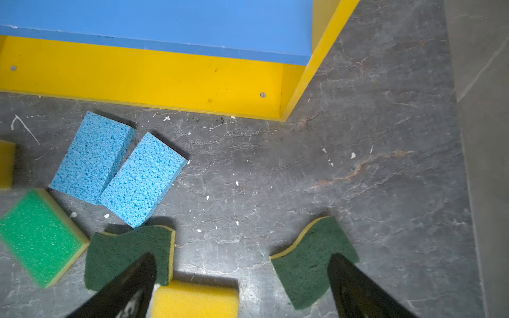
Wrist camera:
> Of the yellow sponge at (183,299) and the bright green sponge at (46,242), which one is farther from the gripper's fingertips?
The bright green sponge.
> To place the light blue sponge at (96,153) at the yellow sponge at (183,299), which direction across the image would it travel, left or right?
Right.
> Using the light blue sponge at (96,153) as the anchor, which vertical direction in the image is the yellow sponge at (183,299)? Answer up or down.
Down.
